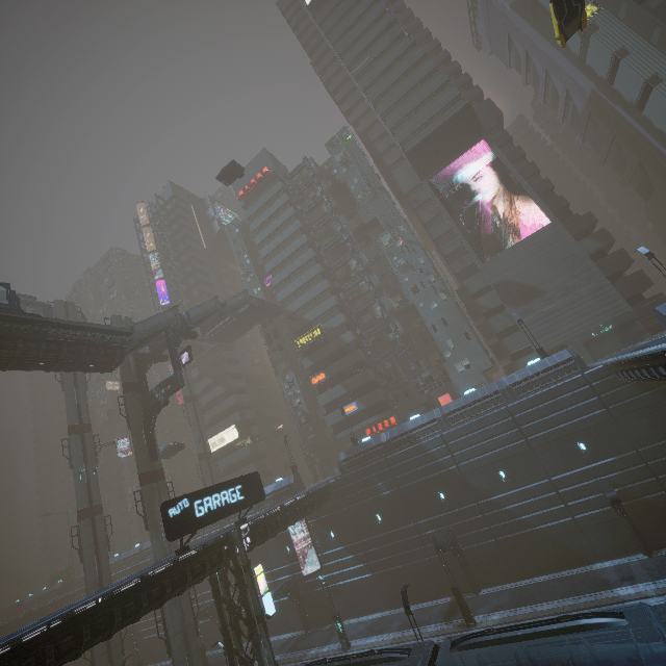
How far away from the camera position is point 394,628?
26984 millimetres

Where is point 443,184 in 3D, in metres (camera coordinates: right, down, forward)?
(20.34, -27.22, 61.12)

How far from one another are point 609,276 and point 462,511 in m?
30.6

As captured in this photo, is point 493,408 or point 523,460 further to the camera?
point 493,408

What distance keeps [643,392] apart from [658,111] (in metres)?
42.8

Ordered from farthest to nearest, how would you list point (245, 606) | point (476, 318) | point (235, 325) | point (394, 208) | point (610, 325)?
point (235, 325)
point (394, 208)
point (476, 318)
point (610, 325)
point (245, 606)

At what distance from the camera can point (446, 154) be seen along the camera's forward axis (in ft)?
144

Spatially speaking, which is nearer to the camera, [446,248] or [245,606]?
[245,606]

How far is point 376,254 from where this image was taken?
163 feet

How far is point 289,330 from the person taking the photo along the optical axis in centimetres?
5556

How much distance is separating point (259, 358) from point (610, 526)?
58.9 m

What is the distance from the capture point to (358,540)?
32.8 metres

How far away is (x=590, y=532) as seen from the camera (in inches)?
954

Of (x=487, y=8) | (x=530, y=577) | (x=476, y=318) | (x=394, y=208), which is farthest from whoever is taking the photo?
(x=487, y=8)

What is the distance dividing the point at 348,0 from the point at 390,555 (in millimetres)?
76675

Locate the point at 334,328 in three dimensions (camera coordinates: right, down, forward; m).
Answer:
(0.22, -0.68, 48.00)

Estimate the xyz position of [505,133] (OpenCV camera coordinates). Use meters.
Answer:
(22.89, -26.48, 44.25)

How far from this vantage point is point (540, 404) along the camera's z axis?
26.8 meters

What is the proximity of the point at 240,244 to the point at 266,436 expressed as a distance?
117 ft

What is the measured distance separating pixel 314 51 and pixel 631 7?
48346 mm

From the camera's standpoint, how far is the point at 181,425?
78812mm

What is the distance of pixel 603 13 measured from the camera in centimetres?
4538

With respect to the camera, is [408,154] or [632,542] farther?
[408,154]
